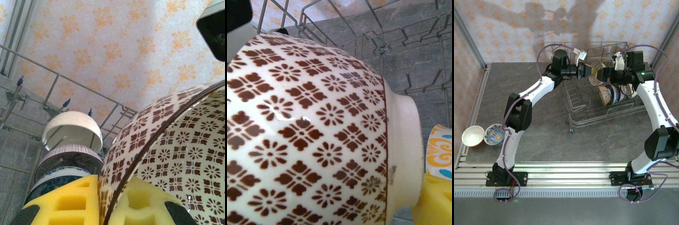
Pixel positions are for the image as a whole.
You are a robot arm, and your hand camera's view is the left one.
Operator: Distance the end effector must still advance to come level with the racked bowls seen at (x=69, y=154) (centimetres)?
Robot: approx. 14.6 cm
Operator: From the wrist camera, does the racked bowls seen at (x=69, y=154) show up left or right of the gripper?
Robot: left
